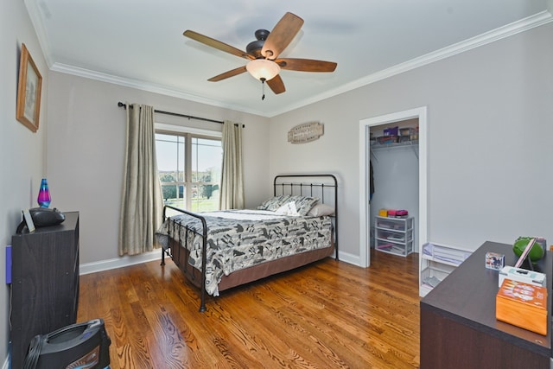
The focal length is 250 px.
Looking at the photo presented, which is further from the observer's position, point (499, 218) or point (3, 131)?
point (499, 218)

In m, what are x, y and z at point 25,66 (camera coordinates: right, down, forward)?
(-1.72, -0.81, 1.69)

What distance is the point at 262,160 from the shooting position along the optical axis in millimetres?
4996

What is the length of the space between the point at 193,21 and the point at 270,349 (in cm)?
274

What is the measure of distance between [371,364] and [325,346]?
1.08 feet

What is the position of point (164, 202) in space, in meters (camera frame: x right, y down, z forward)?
(-1.74, 0.28, 3.85)

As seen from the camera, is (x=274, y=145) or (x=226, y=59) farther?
(x=274, y=145)

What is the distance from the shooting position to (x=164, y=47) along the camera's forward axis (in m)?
2.59

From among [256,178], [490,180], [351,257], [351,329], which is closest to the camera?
[351,329]

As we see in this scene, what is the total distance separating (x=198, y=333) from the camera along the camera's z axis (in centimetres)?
200

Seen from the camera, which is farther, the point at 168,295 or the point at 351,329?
the point at 168,295

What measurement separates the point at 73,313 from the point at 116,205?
6.78 ft

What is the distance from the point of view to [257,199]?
16.1 feet

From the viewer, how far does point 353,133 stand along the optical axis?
3.54 m

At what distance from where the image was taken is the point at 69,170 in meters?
3.05

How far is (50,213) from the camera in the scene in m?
1.68

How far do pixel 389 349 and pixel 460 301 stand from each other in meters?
1.19

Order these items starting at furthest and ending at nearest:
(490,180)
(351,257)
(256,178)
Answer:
(256,178) > (351,257) > (490,180)

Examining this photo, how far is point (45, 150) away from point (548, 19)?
16.6 ft

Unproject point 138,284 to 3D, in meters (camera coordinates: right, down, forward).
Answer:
(-1.60, 1.16, 2.88)

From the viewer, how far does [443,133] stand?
2.68m

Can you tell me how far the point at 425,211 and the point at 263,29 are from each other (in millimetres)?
2537

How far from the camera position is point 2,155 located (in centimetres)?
138
